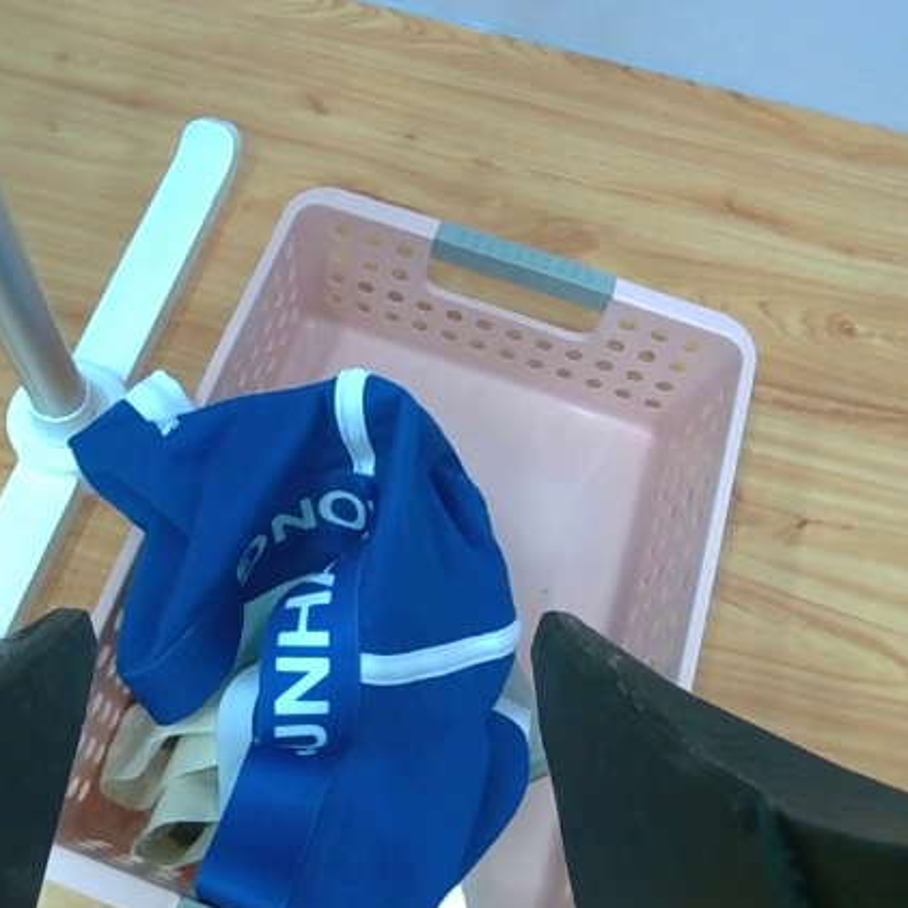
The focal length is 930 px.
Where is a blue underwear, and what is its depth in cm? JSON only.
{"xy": [348, 626], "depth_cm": 27.1}
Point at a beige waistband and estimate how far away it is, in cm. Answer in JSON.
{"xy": [167, 760], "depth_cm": 35.7}
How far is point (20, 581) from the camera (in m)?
0.39
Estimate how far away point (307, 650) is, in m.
0.27
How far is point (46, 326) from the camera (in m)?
0.34
